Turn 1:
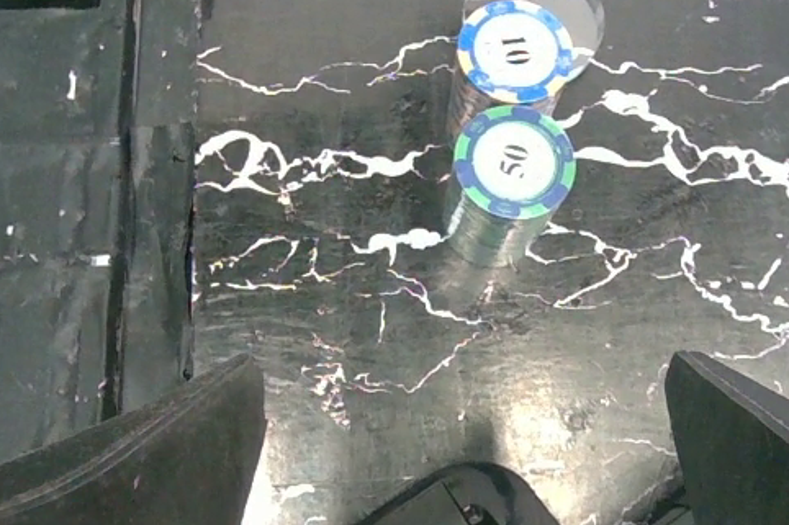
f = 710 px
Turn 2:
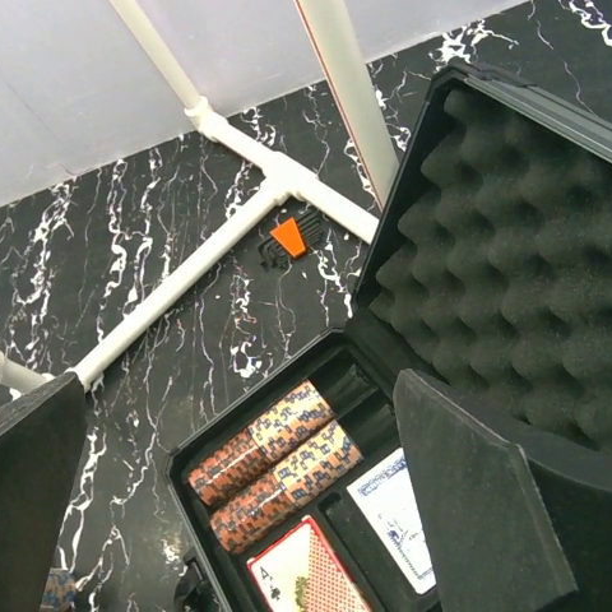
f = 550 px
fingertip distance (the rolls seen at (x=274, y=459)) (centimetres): 34
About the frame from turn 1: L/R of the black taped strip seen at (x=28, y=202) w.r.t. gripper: left
